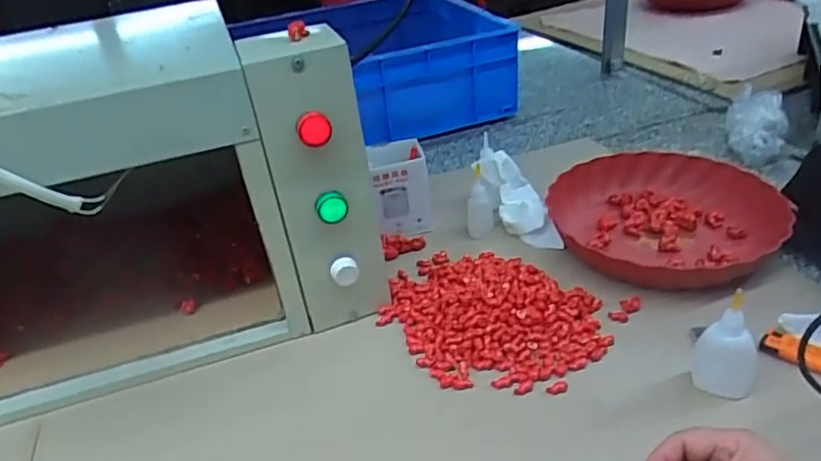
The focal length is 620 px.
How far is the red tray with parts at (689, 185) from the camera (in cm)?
70.0
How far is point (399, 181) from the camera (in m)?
0.720
